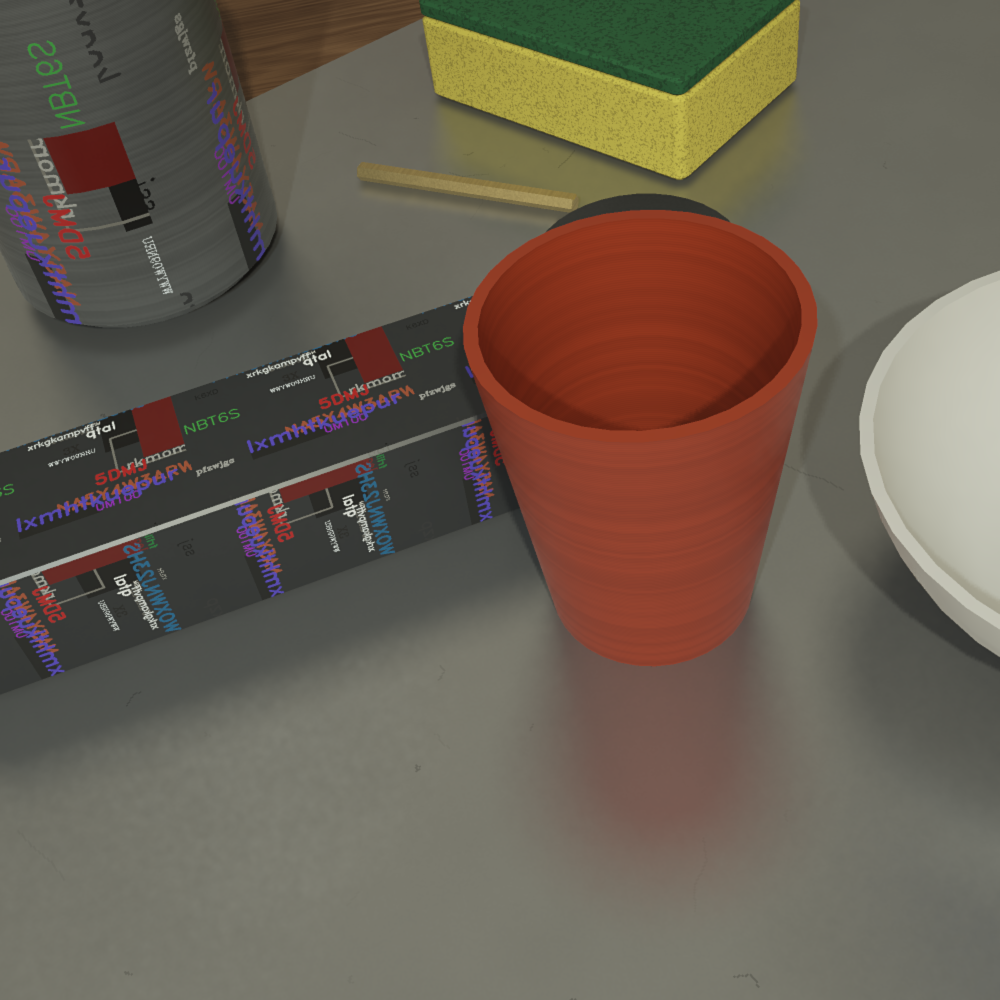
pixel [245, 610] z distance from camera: 13.3 in.
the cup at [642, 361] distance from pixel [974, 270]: 5.5 in.
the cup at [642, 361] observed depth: 12.2 in.
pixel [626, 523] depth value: 10.4 in.
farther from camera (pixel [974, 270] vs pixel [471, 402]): Pixel [974, 270].
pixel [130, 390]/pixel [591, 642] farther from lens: Pixel [130, 390].
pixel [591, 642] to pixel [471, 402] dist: 2.6 in.
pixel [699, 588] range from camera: 11.3 in.
